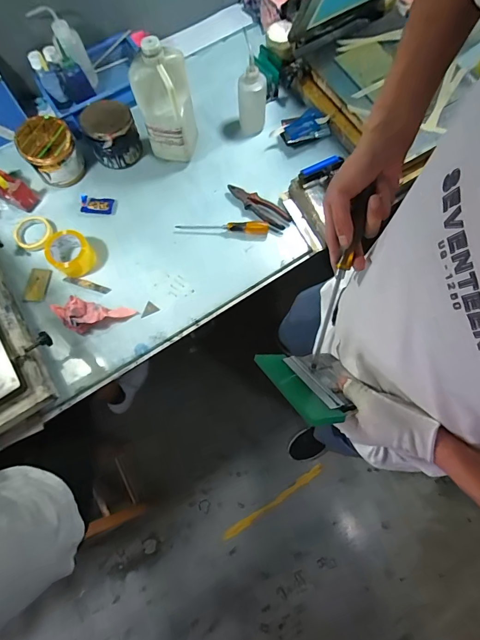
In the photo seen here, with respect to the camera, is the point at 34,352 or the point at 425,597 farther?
the point at 425,597

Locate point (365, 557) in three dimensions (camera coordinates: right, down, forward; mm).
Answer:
(486, 915, 1392)

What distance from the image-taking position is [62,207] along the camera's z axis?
3.433 ft

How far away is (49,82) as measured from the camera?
3.284 ft

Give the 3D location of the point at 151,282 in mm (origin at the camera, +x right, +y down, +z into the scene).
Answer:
(-226, -95, 919)

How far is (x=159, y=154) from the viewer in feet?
3.325

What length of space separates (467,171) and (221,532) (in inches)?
58.76

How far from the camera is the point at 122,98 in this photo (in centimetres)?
103.1

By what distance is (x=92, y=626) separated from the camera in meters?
1.317

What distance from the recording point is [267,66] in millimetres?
1052

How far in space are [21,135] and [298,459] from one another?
1434 mm

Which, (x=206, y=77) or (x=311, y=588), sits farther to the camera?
(x=311, y=588)

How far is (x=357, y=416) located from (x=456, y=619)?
4.752 ft

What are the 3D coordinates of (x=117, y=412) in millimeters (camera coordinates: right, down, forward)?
(-515, 389, 1516)

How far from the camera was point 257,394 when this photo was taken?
5.294 feet

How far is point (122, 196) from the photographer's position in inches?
39.42

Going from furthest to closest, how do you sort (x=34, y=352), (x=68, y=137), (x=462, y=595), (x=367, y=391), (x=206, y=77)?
(x=462, y=595) → (x=206, y=77) → (x=68, y=137) → (x=34, y=352) → (x=367, y=391)

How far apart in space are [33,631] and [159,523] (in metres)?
0.519

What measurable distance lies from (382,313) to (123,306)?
25.94 inches

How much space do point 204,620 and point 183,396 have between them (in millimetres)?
831

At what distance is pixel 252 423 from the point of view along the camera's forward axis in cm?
155.7

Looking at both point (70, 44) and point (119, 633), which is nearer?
point (70, 44)

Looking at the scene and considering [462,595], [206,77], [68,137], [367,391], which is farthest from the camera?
[462,595]
